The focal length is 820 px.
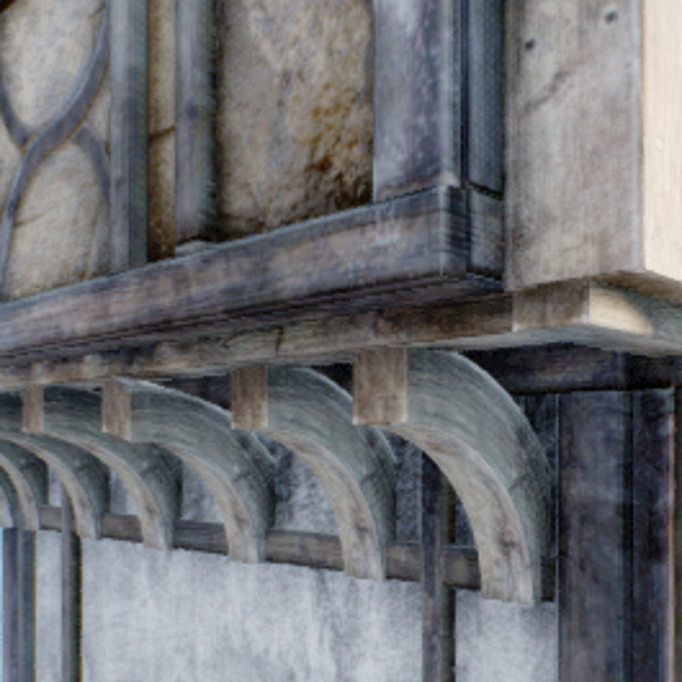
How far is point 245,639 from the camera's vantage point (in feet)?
8.47

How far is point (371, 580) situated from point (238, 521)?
520 mm

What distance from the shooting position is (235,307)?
1611 millimetres

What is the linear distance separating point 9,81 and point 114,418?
1.01 m

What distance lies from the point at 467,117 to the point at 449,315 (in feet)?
1.06

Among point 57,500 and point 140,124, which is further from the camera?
point 57,500

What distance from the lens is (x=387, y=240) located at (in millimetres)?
1316

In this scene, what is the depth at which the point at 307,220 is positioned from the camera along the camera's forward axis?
1.55m

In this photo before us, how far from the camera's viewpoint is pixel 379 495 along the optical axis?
2.11 m

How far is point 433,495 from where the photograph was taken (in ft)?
6.52

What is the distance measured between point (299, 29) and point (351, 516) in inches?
45.3

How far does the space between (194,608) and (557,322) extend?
200cm

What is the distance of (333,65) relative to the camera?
1.53m

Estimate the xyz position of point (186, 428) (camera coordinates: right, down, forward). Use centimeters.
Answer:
(-41, 26, 236)

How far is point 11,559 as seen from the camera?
3.83m

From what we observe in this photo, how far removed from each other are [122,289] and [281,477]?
825 millimetres

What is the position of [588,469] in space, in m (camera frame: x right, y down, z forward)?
(0.53, 0.27, 1.66)

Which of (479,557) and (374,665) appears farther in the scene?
(374,665)

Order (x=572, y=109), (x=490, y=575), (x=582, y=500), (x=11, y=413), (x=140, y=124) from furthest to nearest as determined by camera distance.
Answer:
1. (x=11, y=413)
2. (x=140, y=124)
3. (x=490, y=575)
4. (x=582, y=500)
5. (x=572, y=109)

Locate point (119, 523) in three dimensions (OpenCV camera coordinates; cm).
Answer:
(-79, 69, 315)

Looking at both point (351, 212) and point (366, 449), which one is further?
point (366, 449)

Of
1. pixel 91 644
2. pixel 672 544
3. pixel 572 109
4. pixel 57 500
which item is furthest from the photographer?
pixel 57 500

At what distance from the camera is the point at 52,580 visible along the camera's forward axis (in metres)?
3.61
